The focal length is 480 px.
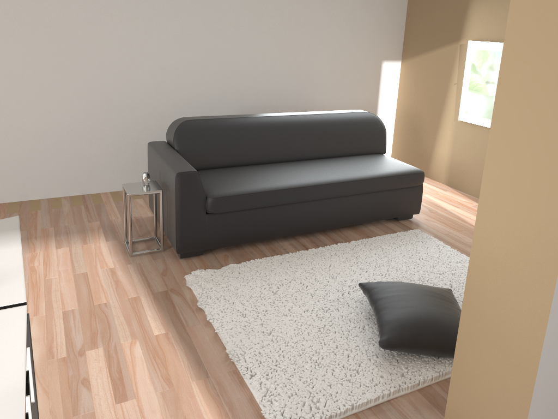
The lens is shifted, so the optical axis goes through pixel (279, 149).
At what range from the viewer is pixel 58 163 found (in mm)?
4352

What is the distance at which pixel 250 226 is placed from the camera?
3.52 meters

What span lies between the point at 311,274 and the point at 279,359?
2.86 feet

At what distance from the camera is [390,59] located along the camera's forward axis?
573 centimetres

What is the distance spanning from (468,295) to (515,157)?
441 millimetres

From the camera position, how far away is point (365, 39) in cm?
550

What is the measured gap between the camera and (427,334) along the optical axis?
7.80ft

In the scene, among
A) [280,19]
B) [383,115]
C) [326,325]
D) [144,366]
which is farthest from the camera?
[383,115]

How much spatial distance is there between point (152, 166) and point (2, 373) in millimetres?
2612

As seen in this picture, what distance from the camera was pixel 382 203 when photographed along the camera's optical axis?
404 centimetres

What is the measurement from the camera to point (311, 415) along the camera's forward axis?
2022mm

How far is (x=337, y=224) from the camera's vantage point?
3883mm

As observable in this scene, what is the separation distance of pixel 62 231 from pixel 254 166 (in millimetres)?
1576

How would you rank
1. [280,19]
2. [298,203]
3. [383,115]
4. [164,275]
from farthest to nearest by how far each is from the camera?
[383,115] → [280,19] → [298,203] → [164,275]

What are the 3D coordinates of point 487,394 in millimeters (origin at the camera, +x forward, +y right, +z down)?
(1351, 589, 687)

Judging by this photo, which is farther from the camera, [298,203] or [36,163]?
[36,163]

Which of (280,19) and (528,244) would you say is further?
(280,19)

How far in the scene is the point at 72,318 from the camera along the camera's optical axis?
2.65m

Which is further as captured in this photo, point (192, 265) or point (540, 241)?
point (192, 265)

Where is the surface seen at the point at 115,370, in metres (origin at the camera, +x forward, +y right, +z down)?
(2.28, -0.78, 1.05)

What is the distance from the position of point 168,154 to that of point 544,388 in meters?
2.85

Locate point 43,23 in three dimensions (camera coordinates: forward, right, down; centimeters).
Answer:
(403, -198, -106)

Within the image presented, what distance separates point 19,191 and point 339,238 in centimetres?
284
